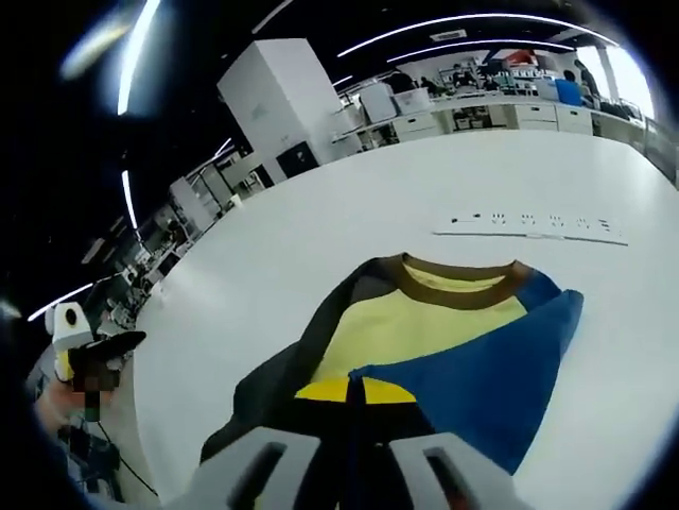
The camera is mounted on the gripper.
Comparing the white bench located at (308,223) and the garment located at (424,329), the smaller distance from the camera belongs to the garment.
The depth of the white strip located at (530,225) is 21 centimetres.
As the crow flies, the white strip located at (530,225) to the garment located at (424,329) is 19 centimetres.
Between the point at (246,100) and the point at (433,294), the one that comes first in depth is the point at (433,294).
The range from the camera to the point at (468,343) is 15 centimetres.
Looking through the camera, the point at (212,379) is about 25 centimetres away.
